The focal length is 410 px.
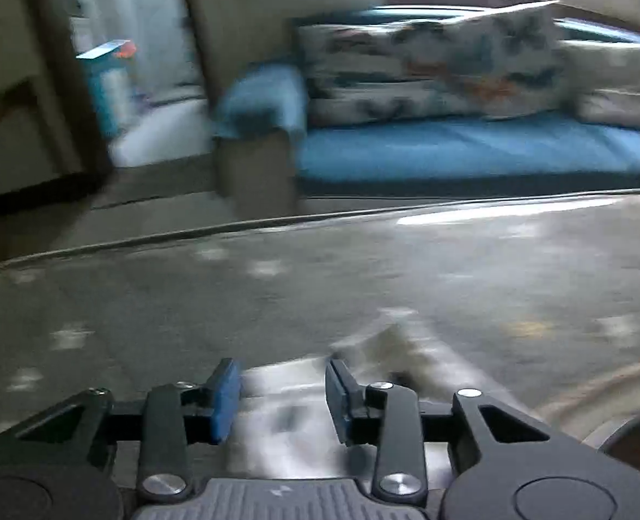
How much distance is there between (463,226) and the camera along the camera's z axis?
315mm

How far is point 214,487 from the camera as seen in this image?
0.06 meters

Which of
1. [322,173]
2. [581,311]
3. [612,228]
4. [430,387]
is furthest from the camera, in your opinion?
[322,173]

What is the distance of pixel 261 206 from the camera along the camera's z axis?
1080 mm

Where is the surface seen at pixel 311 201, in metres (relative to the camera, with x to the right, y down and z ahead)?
(-0.022, -0.154, 1.065)

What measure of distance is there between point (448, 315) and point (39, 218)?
231.1cm

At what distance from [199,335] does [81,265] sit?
16.2 centimetres

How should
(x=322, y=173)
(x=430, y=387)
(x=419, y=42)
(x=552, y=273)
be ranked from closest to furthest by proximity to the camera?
1. (x=430, y=387)
2. (x=552, y=273)
3. (x=322, y=173)
4. (x=419, y=42)

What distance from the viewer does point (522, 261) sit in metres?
0.28

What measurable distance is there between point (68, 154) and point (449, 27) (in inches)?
76.05

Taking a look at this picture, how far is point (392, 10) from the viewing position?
1.42 meters

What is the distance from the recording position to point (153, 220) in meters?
1.67

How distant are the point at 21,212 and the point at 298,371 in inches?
98.65

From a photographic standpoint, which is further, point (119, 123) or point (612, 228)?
point (119, 123)

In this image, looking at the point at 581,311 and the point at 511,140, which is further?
the point at 511,140

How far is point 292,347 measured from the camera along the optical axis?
23.8 centimetres

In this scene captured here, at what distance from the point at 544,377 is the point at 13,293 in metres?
0.43

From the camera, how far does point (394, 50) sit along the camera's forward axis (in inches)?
53.15

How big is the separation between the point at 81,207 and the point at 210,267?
1.97m

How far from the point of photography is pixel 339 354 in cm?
23.1

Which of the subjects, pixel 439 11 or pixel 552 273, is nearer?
pixel 552 273

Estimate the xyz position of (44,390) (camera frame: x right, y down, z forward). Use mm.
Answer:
(-186, 89, 219)

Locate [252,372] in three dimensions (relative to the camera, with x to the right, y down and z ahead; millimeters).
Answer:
(-38, 65, 226)
